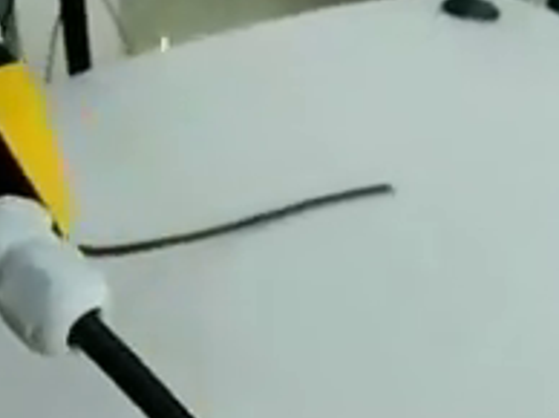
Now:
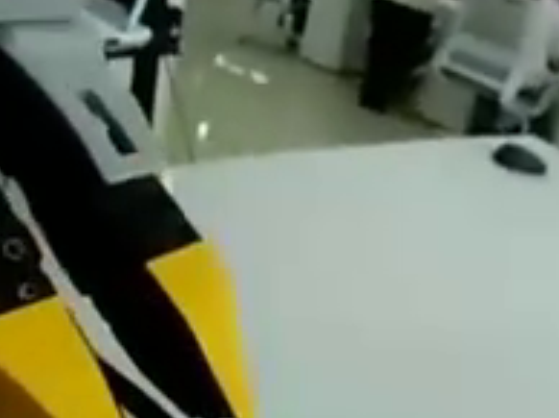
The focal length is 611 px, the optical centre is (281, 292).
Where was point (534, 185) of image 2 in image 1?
[489, 32]
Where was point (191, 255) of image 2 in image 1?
[4, 73]
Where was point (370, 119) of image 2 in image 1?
out of view
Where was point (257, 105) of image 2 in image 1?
[211, 7]
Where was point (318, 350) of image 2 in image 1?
[268, 212]
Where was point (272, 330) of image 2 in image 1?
[219, 200]
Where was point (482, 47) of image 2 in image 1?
out of view
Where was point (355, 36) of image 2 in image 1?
out of view
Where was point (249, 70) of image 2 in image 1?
out of view
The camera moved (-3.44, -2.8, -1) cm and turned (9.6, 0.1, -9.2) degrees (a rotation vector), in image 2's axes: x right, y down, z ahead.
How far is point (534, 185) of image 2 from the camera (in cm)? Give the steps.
In image 1: (489, 32)
Lens distortion: too large to triangulate
Depth by eye ≈ 88.7 cm
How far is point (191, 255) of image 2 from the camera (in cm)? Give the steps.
In image 1: (4, 73)
Lens distortion: too large to triangulate
Depth by eye ≈ 14.2 cm
